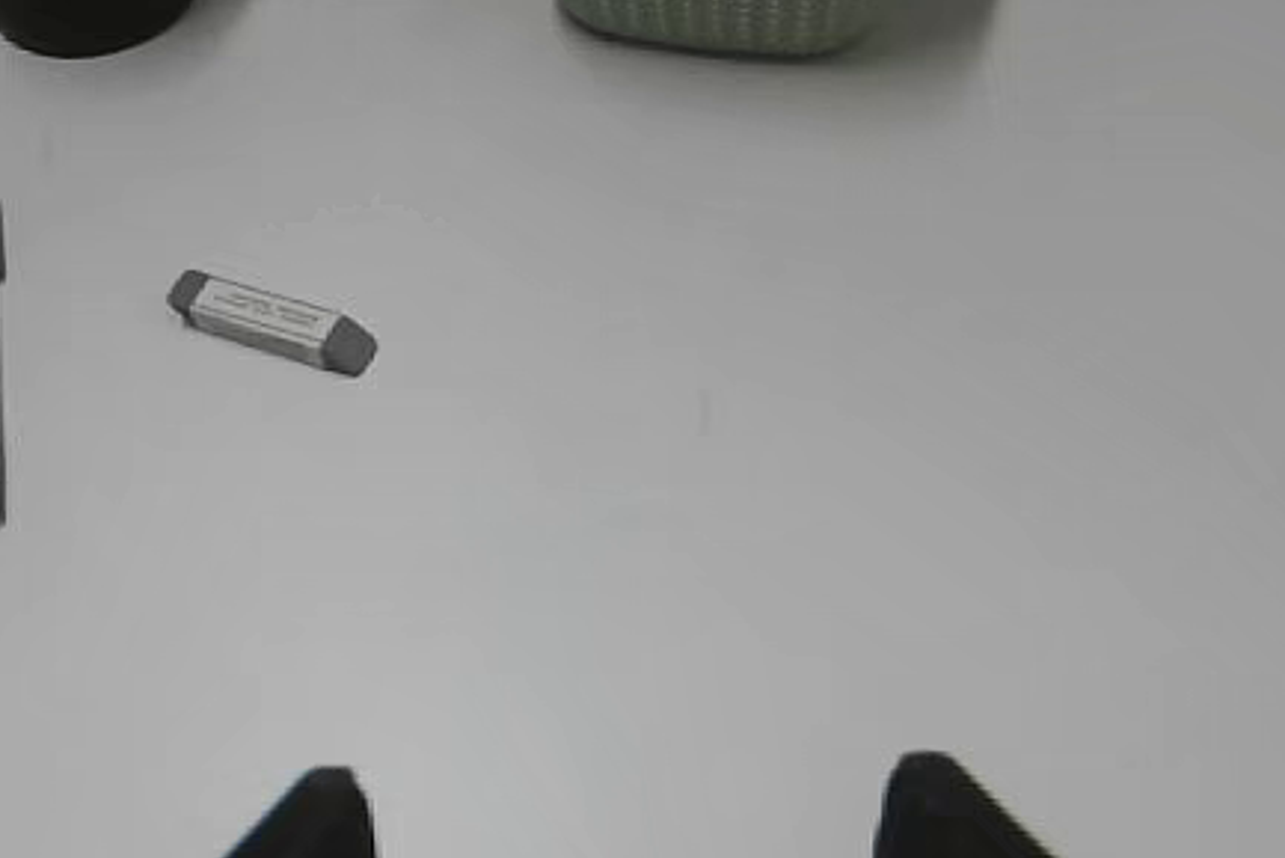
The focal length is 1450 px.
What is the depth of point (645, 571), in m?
0.412
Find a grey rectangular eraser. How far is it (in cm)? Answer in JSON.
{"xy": [301, 331], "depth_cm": 44.7}
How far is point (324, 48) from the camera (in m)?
0.529
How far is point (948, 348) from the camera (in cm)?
45.2
